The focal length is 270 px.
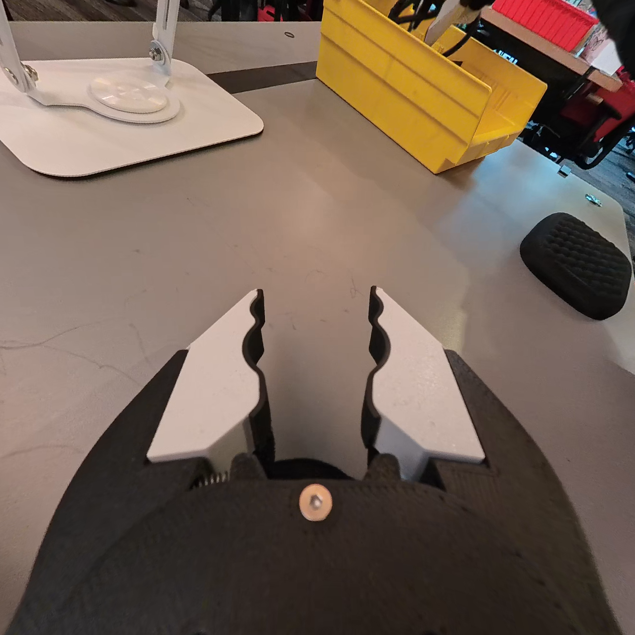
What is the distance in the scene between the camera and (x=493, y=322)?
0.253 meters

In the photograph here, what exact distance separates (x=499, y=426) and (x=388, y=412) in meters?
0.027

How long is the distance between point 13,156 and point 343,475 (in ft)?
1.055

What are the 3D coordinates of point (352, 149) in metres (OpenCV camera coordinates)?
(0.046, -0.218, 0.347)

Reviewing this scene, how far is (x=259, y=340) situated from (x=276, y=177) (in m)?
0.228

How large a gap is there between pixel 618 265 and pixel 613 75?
1.545 meters

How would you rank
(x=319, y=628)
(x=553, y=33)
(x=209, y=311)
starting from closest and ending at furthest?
(x=319, y=628)
(x=209, y=311)
(x=553, y=33)

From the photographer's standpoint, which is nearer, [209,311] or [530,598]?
[530,598]

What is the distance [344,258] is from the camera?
0.242 m

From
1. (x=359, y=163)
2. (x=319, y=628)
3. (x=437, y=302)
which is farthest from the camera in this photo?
(x=359, y=163)

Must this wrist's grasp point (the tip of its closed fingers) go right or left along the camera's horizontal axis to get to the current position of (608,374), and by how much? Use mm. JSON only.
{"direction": "right", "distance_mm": 283}

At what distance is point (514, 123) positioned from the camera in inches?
16.95

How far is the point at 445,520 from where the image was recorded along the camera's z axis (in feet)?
0.154

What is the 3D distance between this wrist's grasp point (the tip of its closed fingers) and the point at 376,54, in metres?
0.391

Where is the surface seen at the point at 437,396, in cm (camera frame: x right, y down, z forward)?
(3.3, 2.2, 7.4)

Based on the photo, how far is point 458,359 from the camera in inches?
3.40

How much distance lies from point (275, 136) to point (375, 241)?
0.180 metres

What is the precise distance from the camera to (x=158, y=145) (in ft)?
0.793

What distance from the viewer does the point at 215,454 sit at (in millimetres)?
62

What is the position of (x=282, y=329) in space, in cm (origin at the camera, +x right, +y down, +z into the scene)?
(-2.5, 0.8, 18.8)

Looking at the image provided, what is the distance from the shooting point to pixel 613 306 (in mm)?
293

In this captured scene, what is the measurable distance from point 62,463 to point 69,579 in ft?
0.367

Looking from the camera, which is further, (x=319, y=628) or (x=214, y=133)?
(x=214, y=133)

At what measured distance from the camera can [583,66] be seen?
43.36 inches

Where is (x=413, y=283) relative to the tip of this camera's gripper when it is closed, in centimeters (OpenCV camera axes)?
(8.9, -1.6, 9.8)

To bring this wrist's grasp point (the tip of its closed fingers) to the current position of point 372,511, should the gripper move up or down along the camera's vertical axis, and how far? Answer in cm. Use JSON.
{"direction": "down", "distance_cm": 5.0}

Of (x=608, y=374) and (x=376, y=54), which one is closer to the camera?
(x=608, y=374)
